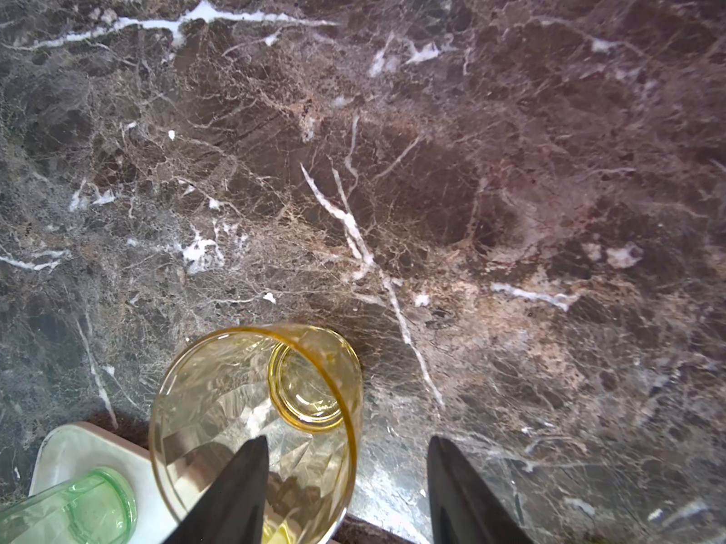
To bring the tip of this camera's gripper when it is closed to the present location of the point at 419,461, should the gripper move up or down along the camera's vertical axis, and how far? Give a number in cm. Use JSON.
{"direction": "down", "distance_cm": 5.7}

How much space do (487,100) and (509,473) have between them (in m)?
0.206

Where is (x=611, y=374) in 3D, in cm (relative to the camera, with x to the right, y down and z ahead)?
(13.7, 5.3, 17.6)

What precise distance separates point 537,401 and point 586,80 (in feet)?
0.567

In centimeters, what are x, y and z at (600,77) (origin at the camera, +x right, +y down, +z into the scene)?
(13.1, -10.2, 18.3)

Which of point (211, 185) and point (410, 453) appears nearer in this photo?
point (410, 453)

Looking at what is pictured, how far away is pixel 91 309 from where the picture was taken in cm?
22.6

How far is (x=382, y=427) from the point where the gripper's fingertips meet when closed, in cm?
10.8

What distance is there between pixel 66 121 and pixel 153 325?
17.4cm

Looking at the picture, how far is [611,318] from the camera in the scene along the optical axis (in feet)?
0.582

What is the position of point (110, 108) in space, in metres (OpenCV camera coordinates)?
(-0.197, -0.119, 0.230)

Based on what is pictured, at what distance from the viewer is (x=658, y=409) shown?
17.2 centimetres

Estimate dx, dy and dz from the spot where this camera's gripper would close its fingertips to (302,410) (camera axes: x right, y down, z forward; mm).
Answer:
(-33, 32, 104)

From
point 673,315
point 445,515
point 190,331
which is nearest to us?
point 445,515

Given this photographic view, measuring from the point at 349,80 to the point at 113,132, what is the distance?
187 millimetres

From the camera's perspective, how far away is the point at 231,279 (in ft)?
0.690

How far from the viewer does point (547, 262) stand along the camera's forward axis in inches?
7.19

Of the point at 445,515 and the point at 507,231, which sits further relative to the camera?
the point at 507,231

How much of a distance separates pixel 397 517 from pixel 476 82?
25.5cm

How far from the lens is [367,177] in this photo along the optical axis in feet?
0.653

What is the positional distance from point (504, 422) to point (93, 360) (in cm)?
29.8

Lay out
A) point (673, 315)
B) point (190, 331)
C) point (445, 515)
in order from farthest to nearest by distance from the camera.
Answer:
point (190, 331), point (673, 315), point (445, 515)

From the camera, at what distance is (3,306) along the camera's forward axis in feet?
0.785

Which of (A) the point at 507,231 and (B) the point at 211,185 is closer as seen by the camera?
(A) the point at 507,231

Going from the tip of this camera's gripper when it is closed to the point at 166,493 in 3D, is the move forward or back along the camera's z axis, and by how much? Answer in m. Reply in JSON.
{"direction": "forward", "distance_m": 0.018}

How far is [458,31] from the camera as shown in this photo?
19.4 centimetres

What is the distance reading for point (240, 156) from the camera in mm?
212
